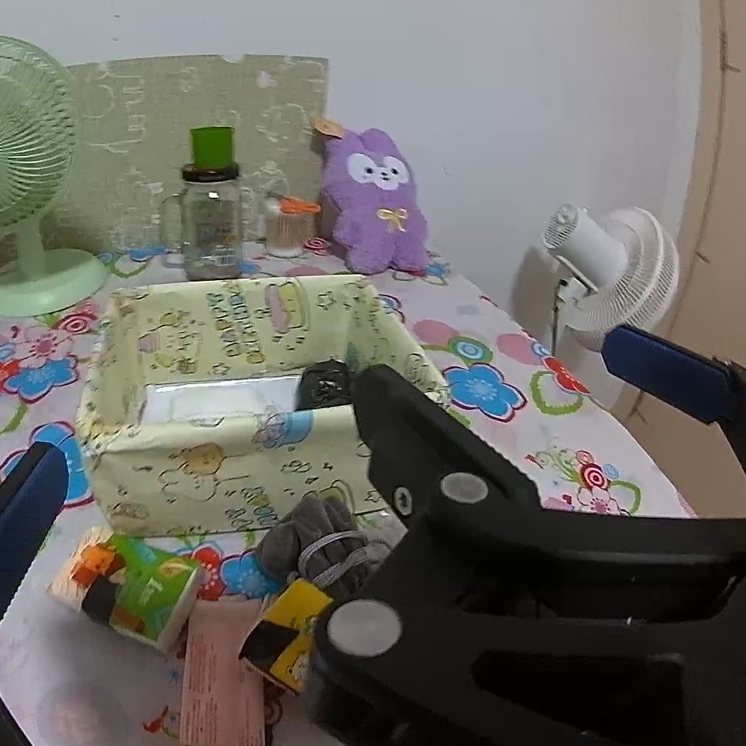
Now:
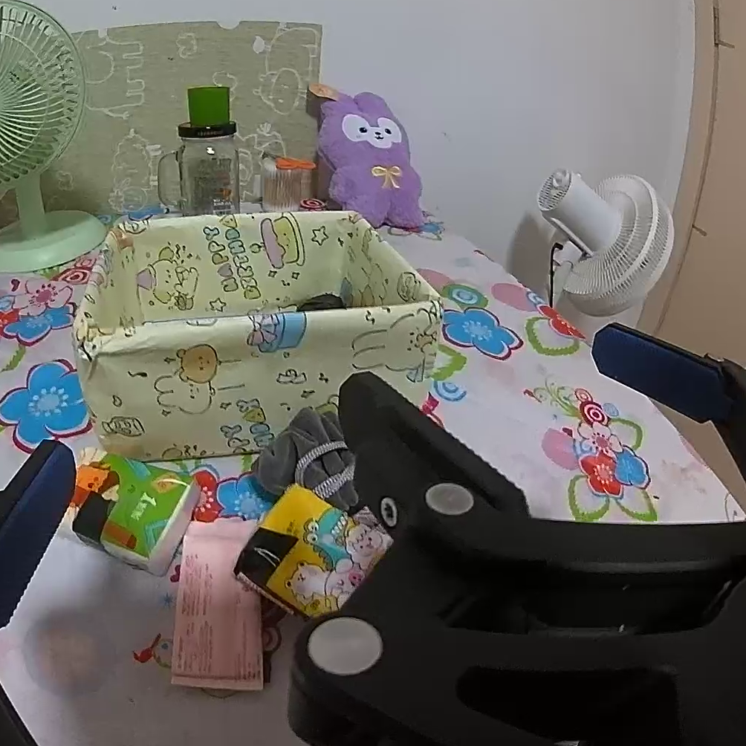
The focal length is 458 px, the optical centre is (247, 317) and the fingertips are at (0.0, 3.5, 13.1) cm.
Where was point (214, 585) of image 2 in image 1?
[219, 665]
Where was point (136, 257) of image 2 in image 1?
[138, 322]
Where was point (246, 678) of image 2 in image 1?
out of view
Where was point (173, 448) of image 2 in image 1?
[178, 528]
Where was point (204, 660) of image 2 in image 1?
[210, 733]
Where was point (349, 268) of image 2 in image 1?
[355, 334]
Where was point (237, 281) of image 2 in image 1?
[240, 346]
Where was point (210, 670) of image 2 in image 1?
[215, 742]
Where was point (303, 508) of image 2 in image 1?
[305, 603]
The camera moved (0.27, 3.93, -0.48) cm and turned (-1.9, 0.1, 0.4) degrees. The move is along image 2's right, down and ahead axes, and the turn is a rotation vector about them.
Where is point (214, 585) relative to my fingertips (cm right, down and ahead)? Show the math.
Same point in image 1: (219, 665)
Lens distortion: too large to triangulate
Estimated depth ~ 18.7 cm
Right of the camera ~ -1.5 cm
Down from the camera ~ 12.4 cm
Offset = (right, down, depth) - fingertips = (-1.5, 12.4, 18.7) - (0.0, 3.5, 13.1) = (-1.5, 8.9, 5.6) cm
Between the fingers? no
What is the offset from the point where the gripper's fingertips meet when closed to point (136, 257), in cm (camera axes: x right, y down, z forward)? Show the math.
Same point in image 1: (138, 322)
Lens distortion: small
With the camera's turn undone = (138, 322) rotated by (1.9, -0.1, -0.4) degrees = (137, 308)
Shift in y = 308 - 257 = 51 px
Pixels from centre = 308 - 317 = -9 px
Depth = (focal length * move down - pixels from centre * move ahead) / shift = (458 * 3.93 - (-9) * (-0.48)) / 51 = (1799.94 - 4.32) / 51 = 1795.62 / 51 = 35.2 cm
Right of the camera ~ -8.8 cm
Down from the camera ~ -4.8 cm
Offset = (right, down, depth) - fingertips = (-8.8, -4.8, 35.2) - (0.0, 3.5, 13.1) = (-8.8, -8.3, 22.1) cm
Between the fingers? no
